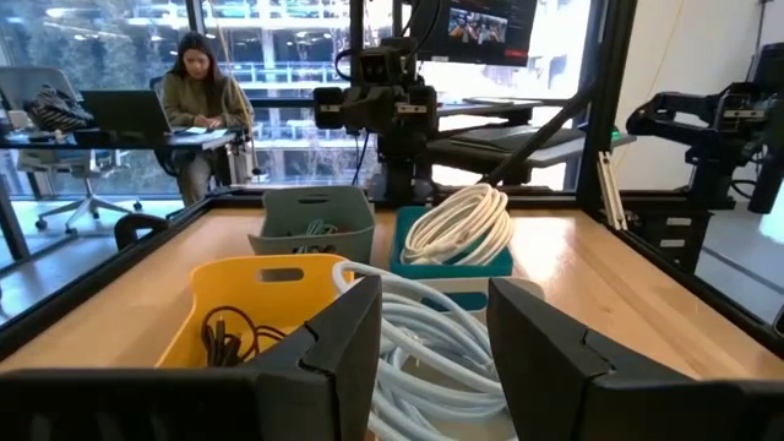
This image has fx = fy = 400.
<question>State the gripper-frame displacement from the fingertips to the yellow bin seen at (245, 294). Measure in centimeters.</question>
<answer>15.5 left, 13.7 down, 23.7 forward</answer>
